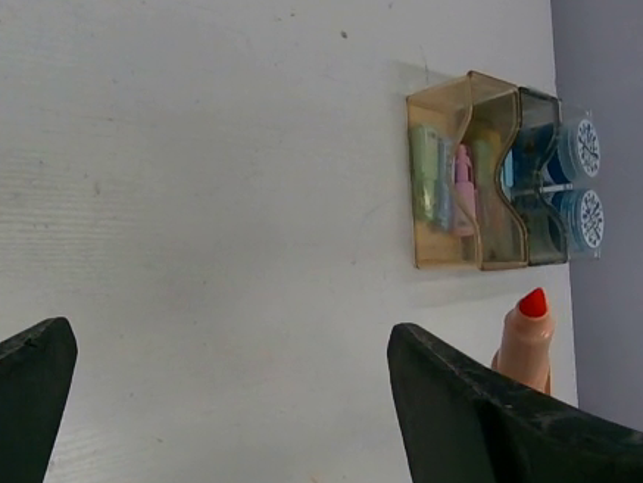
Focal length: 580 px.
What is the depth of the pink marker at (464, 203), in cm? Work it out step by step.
Real size ~ 8.2 cm
Edges: (464, 236), (466, 149)
Apparent size = sqrt((466 - 464)**2 + (236 - 149)**2) = 87 px
Distance from the camera = focal length * real size / apparent size = 580 * 8.2 / 87 = 54.7 cm
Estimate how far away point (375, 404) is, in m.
0.468
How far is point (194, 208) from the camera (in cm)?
36.5
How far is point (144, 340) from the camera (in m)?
0.340
